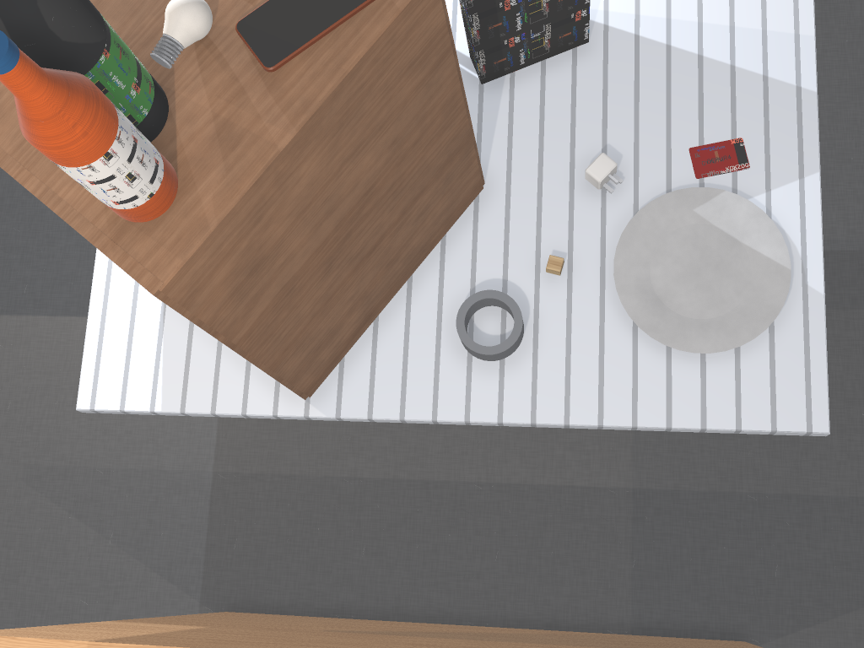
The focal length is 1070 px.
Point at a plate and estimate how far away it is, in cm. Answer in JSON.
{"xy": [702, 270], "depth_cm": 165.1}
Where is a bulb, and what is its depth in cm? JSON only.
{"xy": [181, 29], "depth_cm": 109.9}
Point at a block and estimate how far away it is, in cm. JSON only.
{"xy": [554, 265], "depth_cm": 166.3}
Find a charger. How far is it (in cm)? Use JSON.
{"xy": [602, 172], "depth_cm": 167.3}
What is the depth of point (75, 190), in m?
1.115
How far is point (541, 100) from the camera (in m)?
1.757
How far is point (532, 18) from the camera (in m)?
1.632
